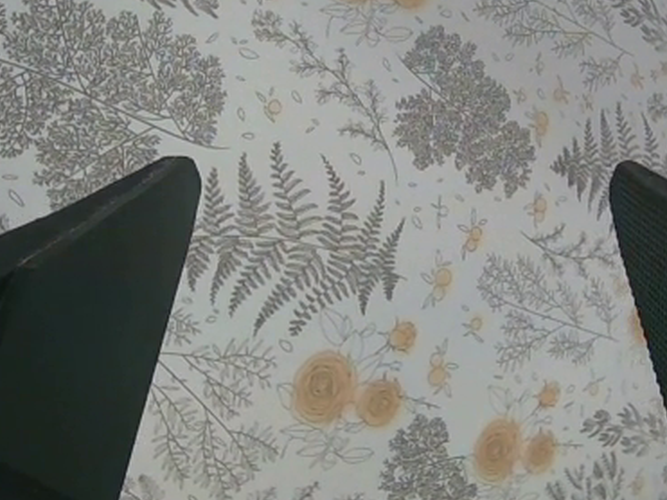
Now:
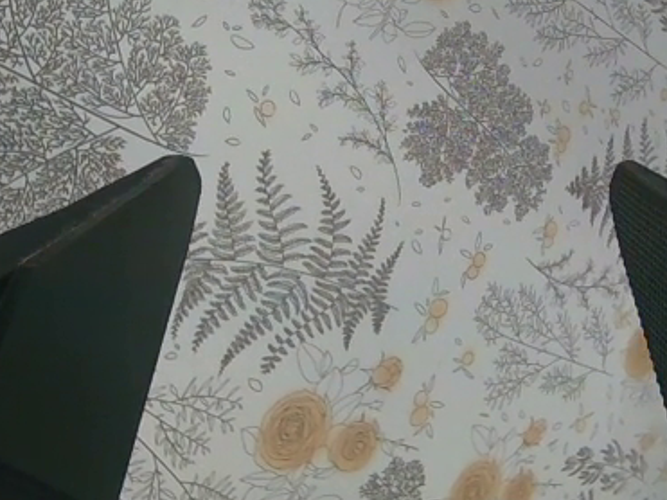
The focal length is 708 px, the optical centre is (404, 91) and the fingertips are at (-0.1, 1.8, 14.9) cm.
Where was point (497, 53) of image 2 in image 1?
[470, 50]
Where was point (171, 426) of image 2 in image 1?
[216, 381]
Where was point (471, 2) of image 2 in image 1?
[442, 9]
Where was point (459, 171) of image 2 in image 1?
[448, 155]
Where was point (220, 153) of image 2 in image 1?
[238, 146]
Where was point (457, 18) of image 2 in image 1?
[431, 23]
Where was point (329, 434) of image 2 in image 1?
[356, 391]
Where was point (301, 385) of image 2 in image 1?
[326, 346]
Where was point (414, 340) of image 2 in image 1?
[424, 307]
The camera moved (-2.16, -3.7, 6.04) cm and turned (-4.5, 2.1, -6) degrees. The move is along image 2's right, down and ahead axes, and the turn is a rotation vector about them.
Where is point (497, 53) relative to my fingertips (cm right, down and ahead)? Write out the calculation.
Match in image 1: (470, 50)
Lens distortion: small
Without the rotation = (470, 50) rotated by (4.5, -2.1, 6) degrees = (451, 0)
Shift in y = 0 − 53 = -53 px
Pixels from centre = 0 − 91 = -91 px
Depth = (focal length × move down − pixels from centre × move ahead) / shift = (708 × (-3.7) − (-91) × 6.04) / (-53) = (-2619.6 − (-549.64)) / (-53) = -2069.96 / (-53) = 39.1 cm
Right of the camera = (x − centre x) × depth / focal length = (497 − 404) × 39.1 / 708 = 5.1 cm
Down from the camera = (y − centre y) × depth / focal length = (53 − 91) × 39.1 / 708 = -2.1 cm
Offset = (right, down, depth) − fingertips = (5.1, -2.1, 39.1) − (-0.1, 1.8, 14.9) = (5.2, -3.9, 24.2) cm
If I closed now, would that point be between the fingertips? no
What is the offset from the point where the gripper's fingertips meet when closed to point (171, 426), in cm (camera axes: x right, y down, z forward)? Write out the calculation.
Match in image 1: (216, 381)
Lens distortion: small
Without the rotation = (216, 381) rotated by (4.5, -2.1, 6) degrees = (167, 299)
Shift in y = 299 − 426 = -127 px
Pixels from centre = 299 − 91 = 208 px
Depth = (focal length × move down − pixels from centre × move ahead) / shift = (708 × (-3.7) − 208 × 6.04) / (-127) = (-2619.6 − 1256.32) / (-127) = -3875.92 / (-127) = 30.5 cm
Right of the camera ≈ -10.2 cm
Down from the camera ≈ 14.7 cm
Offset = (right, down, depth) − fingertips = (-10.2, 14.7, 30.5) − (-0.1, 1.8, 14.9) = (-10.1, 12.9, 15.6) cm
If I closed now, would that point be between the fingertips? no
